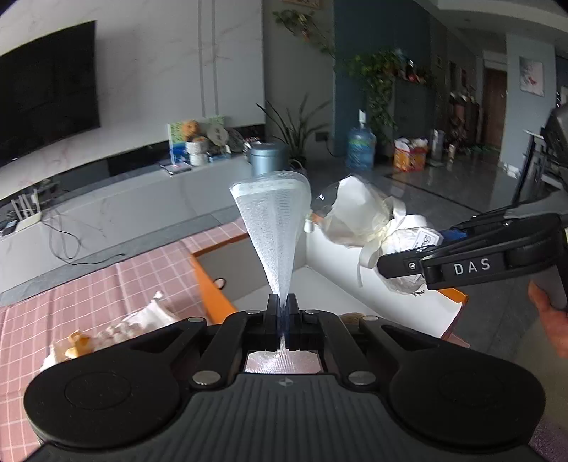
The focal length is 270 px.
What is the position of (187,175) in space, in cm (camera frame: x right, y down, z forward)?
(-58.9, -36.6, 150.6)

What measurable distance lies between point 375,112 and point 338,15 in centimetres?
107.8

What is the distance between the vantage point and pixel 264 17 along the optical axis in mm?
1535

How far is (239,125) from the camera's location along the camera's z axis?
183.6 centimetres

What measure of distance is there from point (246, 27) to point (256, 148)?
99.0 cm

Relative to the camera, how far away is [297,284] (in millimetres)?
455

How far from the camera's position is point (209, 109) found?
5.411 feet

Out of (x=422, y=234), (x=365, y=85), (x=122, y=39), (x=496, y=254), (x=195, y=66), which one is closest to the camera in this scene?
(x=496, y=254)

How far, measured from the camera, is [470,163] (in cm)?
296.2

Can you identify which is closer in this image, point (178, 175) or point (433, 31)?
point (178, 175)

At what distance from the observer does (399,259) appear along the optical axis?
17.4cm

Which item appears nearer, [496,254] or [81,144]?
[496,254]

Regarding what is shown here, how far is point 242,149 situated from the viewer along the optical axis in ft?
5.982

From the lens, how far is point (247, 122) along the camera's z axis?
1860 millimetres

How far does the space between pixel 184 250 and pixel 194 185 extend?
112.1 centimetres

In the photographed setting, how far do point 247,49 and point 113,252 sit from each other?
5.386ft

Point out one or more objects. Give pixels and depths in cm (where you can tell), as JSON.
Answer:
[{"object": "box", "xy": [209, 281]}, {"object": "pink checked cloth", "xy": [107, 284], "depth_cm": 44.4}]

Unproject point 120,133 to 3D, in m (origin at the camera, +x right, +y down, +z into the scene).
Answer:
(-1.026, -0.642, 1.344)
